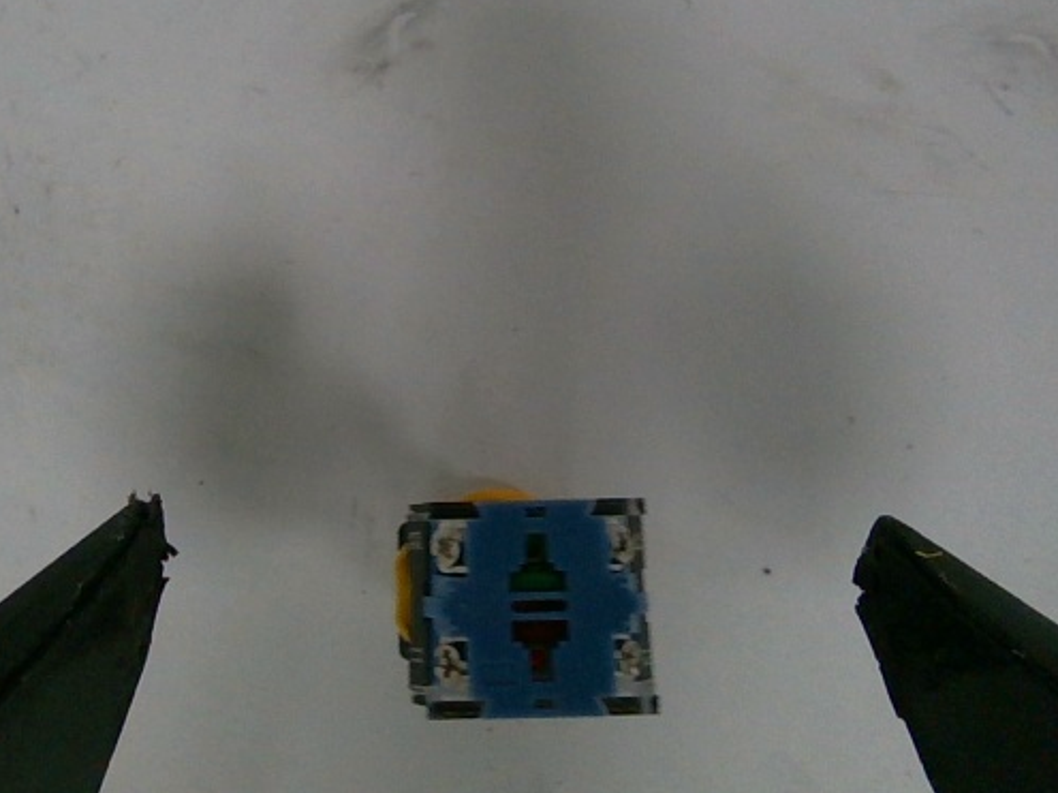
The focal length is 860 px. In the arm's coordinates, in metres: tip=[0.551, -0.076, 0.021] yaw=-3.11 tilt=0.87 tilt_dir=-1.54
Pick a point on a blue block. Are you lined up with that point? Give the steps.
Blue block: at (531, 605)
Spot straight below the gripper: (485, 527)
Gap right in the image: about 0.007 m
Gap up in the image: about -0.010 m
Image right, in the arm's axes = (cos(yaw), sin(yaw)) = (cos(-3.11), sin(-3.11)) = (-1.000, -0.032)
Image up, in the arm's axes = (-sin(yaw), cos(yaw)) = (0.032, -1.000)
Move = gap right * image right + gap up * image up = 0.007 * (-1.000, -0.032) + (-0.010) * (0.032, -1.000) = (-0.007, 0.010) m
Goal = tip + move = (0.551, -0.076) + (-0.007, 0.010) = (0.544, -0.066) m
Distance to move = sqrt((-0.007)^2 + 0.010^2) = 0.012 m
Lined up (within 0.02 m)? 0.012 < 0.02, so yes
